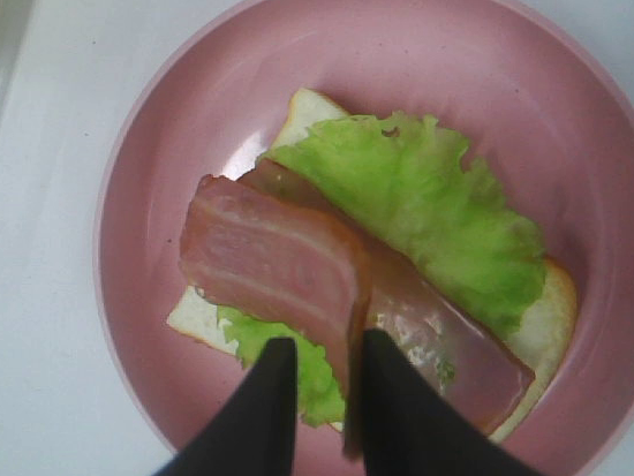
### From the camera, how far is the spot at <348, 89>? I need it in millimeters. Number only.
224

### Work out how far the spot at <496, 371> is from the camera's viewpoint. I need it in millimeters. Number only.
202

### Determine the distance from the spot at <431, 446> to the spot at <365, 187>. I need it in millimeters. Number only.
136

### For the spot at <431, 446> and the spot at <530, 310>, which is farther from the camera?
spot at <530, 310>

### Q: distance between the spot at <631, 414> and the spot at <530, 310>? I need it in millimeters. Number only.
46

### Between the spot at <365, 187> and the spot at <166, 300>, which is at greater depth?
spot at <166, 300>

